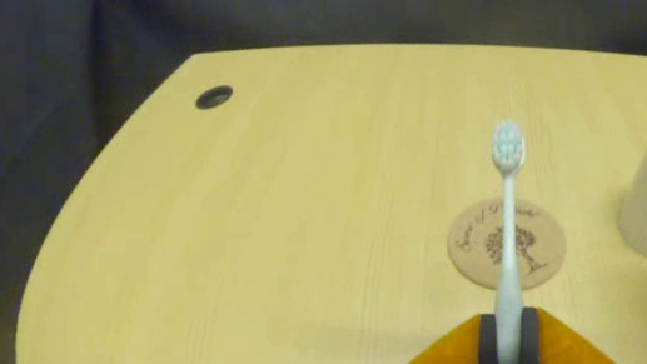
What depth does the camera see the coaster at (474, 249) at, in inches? 12.3 inches.
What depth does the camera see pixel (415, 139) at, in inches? 17.4 inches.
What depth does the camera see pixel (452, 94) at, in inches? 19.6 inches.
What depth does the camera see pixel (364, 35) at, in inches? 28.4 inches.
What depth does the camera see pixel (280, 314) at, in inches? 12.5 inches.
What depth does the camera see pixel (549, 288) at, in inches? 10.6 inches.
